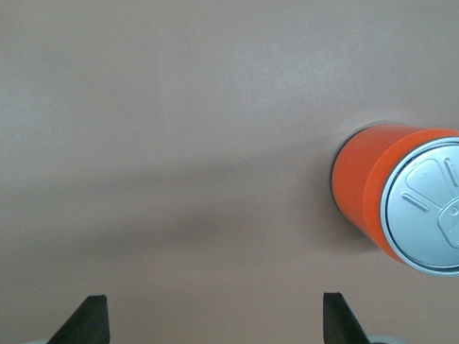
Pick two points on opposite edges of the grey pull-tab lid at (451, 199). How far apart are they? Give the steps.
Physical size ≈ 16.3 cm
Opposite edges: (451, 138), (451, 274)
Size in the image = 274 - 138 = 136 px
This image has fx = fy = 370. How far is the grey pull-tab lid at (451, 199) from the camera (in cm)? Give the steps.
Distance = focal length * physical size / size in the image = 370 * 16.3 / 136 = 44.3 cm
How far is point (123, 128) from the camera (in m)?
0.618
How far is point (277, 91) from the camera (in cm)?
60.4
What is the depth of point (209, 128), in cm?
61.5
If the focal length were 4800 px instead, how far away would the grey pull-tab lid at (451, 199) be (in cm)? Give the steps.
Distance = focal length * physical size / size in the image = 4800 * 16.3 / 136 = 575.3 cm
